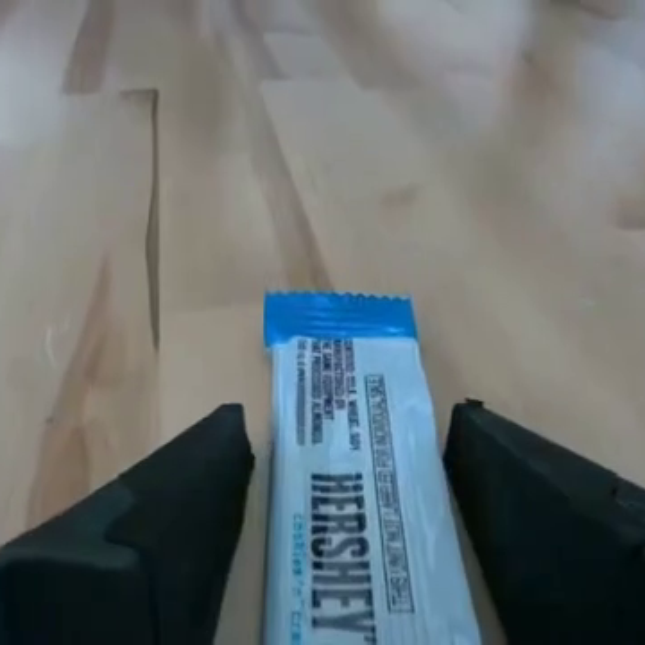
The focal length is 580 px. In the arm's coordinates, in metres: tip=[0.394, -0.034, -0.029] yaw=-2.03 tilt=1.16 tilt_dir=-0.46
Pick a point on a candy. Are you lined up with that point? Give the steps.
Candy: pixel (348, 484)
Going straight down, the gripper lands at: (350, 429)
Gap right in the picture ≈ -0.002 m
Gap up in the picture ≈ -0.016 m
Picture right, in the arm's axes = (cos(yaw), sin(yaw)) = (cos(-2.03), sin(-2.03)) = (-0.443, -0.896)
Picture up, in the arm's axes = (-sin(yaw), cos(yaw)) = (0.896, -0.443)
Move = gap right × picture right + gap up × picture up = -0.002 × (-0.443, -0.896) + (-0.016) × (0.896, -0.443) = (-0.013, 0.009) m
New position = tip + move = (0.394, -0.034) + (-0.013, 0.009) = (0.381, -0.025) m
Length of the move = √((-0.013)² + 0.009²) = 0.016 m
Lined up (within 0.02 m)? 0.016 < 0.02, so yes
